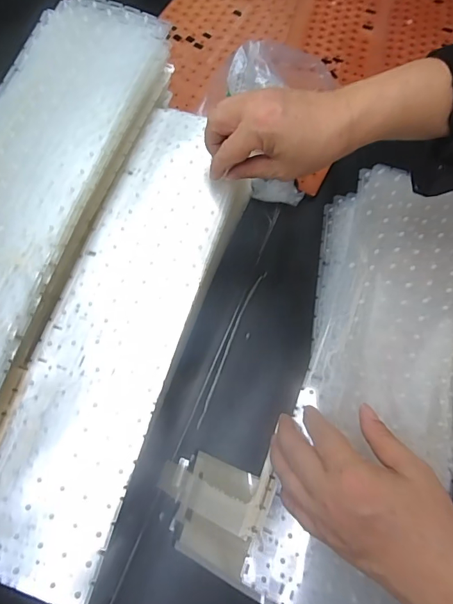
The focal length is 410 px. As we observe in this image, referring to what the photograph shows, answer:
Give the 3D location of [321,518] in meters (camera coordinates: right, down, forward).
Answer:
(0.062, 0.146, 0.301)

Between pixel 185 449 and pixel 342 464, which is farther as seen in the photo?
pixel 185 449

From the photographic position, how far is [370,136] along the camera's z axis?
1.118 ft

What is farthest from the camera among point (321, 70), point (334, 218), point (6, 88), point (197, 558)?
point (334, 218)

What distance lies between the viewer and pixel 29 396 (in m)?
0.321

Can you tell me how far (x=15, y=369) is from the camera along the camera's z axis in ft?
1.074

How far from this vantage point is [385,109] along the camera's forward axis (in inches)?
12.87

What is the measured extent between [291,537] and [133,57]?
45.3 centimetres

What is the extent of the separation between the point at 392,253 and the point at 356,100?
0.160 metres

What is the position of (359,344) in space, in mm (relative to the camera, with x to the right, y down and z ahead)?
(120, 37, 402)

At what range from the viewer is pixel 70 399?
32.4 centimetres

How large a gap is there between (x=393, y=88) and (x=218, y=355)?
1.028 ft

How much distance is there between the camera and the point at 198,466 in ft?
1.435

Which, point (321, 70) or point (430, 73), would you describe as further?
point (321, 70)

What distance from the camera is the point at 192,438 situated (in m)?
0.448

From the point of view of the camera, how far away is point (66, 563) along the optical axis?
0.962ft

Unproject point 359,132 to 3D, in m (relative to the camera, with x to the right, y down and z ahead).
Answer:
(0.105, -0.140, 0.338)

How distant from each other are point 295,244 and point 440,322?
0.635 ft

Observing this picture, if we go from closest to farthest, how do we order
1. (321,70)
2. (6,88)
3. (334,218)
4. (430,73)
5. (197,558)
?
(430,73), (6,88), (197,558), (321,70), (334,218)

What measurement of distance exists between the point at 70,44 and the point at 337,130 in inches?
10.68

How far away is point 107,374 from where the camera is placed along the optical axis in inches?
13.17

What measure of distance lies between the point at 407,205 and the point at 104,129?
31.8cm

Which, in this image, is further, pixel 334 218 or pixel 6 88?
pixel 334 218
